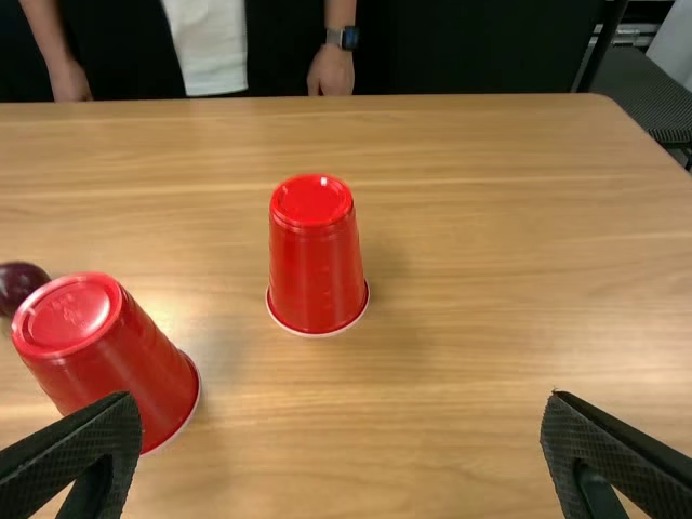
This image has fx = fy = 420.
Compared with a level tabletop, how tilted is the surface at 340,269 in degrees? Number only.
82
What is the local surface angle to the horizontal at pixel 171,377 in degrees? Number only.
84
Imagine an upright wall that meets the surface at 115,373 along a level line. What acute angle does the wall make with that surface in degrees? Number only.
11
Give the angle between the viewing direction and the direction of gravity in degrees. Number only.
43
